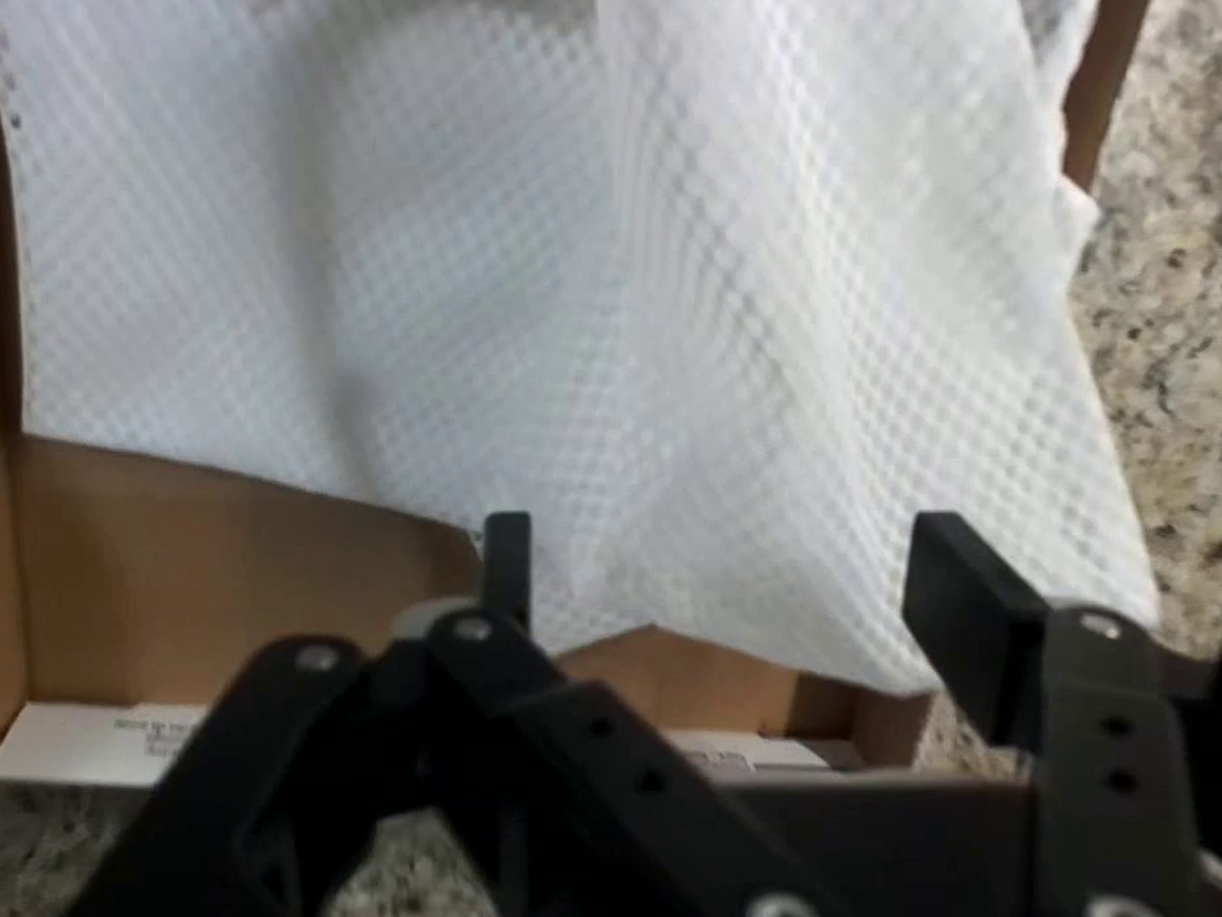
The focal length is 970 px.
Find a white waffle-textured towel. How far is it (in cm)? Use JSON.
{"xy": [602, 262], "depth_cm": 25.9}
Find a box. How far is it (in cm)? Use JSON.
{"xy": [128, 565], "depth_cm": 34.0}
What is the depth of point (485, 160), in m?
0.25
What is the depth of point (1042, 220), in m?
0.28
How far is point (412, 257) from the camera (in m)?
0.27
